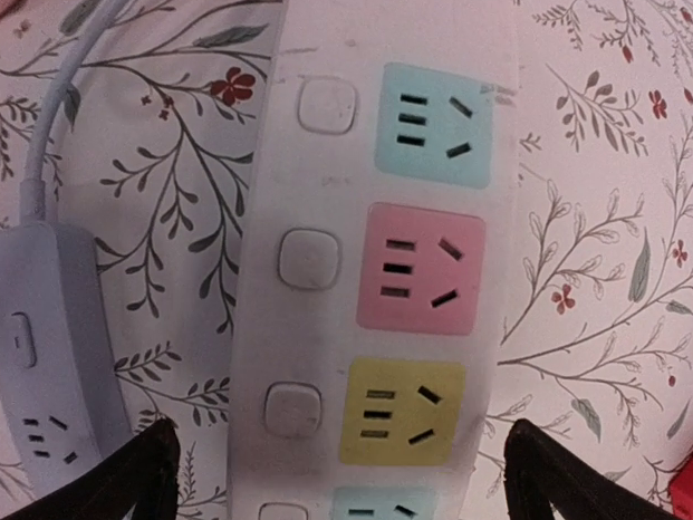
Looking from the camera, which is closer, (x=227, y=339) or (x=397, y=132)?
(x=397, y=132)

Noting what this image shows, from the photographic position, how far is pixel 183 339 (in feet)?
0.411

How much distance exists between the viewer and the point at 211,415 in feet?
0.415

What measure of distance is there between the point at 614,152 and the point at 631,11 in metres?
0.100

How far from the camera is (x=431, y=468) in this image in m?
0.104

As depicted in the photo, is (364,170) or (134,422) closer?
(364,170)

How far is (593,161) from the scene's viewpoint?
13.9 centimetres

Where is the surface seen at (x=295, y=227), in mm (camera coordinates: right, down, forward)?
(-13, -9, 98)

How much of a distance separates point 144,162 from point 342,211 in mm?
80

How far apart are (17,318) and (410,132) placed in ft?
0.457

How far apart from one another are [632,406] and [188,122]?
0.778 ft

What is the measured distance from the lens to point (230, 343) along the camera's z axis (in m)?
0.127

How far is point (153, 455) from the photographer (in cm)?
7.8

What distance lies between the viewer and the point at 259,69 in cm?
12.6

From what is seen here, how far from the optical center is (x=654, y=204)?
0.144 m

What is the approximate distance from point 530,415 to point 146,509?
0.144 meters

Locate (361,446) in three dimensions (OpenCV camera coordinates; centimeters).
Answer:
(0.4, 5.4, 10.1)

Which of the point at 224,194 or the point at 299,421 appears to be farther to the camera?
the point at 224,194

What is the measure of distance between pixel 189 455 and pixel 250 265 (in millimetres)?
88

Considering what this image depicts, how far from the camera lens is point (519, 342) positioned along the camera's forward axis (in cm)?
13.7

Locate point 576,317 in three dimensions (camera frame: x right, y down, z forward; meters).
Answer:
(0.097, 0.025, 0.140)
